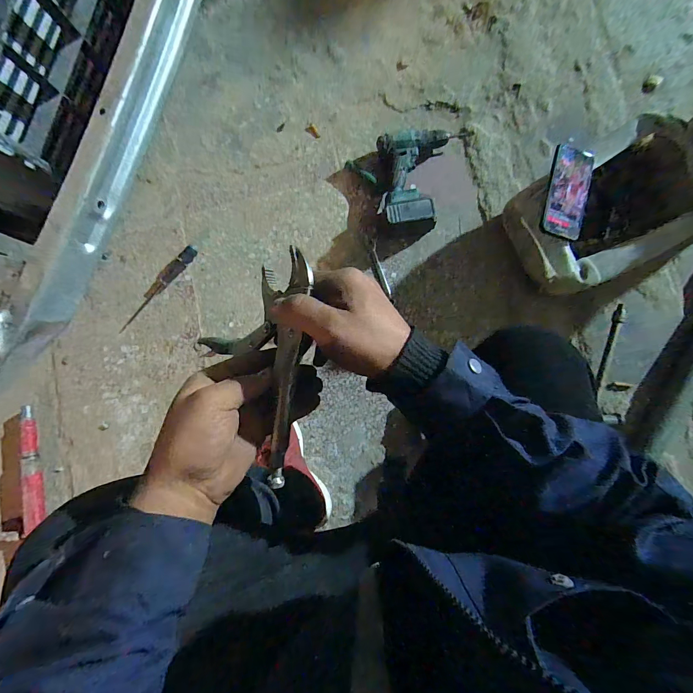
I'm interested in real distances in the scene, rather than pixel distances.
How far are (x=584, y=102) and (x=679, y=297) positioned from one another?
0.492 metres

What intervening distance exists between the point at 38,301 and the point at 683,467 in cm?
112.6

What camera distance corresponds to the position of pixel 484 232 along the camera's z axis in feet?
2.533

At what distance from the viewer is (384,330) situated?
27.3 cm

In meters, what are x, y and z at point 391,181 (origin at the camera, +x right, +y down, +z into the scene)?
(0.103, -0.376, 0.778)

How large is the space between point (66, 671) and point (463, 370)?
0.324 metres

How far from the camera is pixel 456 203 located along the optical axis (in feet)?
2.596

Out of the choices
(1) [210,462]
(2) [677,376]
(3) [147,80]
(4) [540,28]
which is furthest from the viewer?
(4) [540,28]

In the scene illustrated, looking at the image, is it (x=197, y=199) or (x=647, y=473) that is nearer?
(x=647, y=473)

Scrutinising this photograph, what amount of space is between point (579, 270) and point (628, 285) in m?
0.205

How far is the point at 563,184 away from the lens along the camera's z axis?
1.988 feet

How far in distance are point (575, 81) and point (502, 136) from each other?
211 millimetres

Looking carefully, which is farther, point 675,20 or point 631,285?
point 675,20

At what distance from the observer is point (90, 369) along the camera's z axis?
0.824 meters

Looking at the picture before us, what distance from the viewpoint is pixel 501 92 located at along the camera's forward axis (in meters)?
0.806

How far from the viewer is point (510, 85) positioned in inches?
31.69

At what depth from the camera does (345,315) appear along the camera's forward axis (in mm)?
267

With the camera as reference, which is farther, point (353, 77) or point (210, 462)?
point (353, 77)

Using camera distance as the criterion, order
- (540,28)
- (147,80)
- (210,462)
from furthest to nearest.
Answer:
1. (540,28)
2. (147,80)
3. (210,462)

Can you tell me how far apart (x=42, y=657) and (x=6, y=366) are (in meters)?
0.933

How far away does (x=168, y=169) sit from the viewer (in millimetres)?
847

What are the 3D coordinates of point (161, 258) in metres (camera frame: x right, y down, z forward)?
(-0.453, -0.215, 0.836)

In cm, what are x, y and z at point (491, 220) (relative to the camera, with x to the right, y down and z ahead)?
(32.8, -28.4, 77.0)
